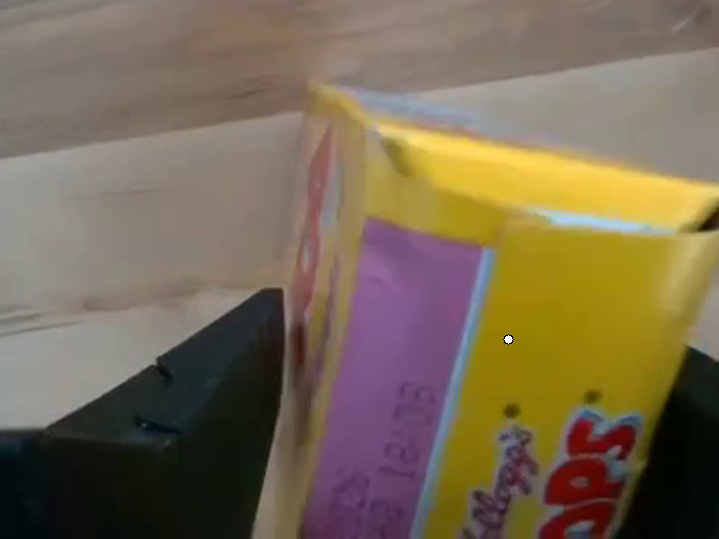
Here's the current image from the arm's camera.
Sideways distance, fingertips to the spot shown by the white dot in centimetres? The left/right displacement of the spot shown by the white dot relative to the tool tip is 0.4 centimetres right.
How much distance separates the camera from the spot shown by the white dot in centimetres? Seen from the camera, the spot shown by the white dot lies at a depth of 6.1 centimetres.
